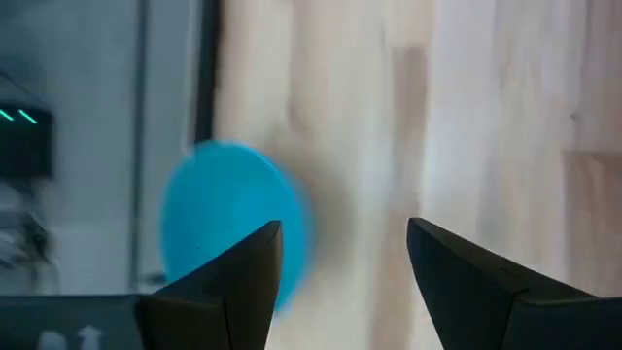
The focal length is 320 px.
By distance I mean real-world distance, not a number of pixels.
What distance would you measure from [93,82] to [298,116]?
2144 millimetres

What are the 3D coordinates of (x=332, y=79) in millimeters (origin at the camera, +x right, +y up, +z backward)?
(18, 91, -290)

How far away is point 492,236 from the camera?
23.1 centimetres

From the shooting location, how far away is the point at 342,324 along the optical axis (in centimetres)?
28.5

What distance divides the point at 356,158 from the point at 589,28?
182 mm

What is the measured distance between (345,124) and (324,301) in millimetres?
165

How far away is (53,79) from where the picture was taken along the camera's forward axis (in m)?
2.119

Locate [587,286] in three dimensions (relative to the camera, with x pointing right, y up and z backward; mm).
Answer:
(181, -72, -206)

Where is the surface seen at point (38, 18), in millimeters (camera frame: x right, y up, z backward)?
(-1968, 1137, -2229)

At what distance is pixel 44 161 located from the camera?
81.14 inches

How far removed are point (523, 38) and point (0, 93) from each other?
3266 millimetres

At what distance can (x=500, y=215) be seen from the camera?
0.752 feet

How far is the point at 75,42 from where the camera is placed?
200.3 centimetres

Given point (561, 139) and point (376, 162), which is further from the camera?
point (376, 162)

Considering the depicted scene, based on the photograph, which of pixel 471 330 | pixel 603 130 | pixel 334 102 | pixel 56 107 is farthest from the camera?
pixel 56 107

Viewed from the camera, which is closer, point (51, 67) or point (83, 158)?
point (83, 158)

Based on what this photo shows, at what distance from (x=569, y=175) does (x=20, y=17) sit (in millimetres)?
3420

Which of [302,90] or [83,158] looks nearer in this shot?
[302,90]

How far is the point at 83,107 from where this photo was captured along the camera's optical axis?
1.956 metres

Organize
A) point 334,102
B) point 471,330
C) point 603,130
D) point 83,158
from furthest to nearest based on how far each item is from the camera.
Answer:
point 83,158 > point 334,102 > point 603,130 > point 471,330

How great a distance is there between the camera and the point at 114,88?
1811 millimetres

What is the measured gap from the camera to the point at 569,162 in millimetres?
211

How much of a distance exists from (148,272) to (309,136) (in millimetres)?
272
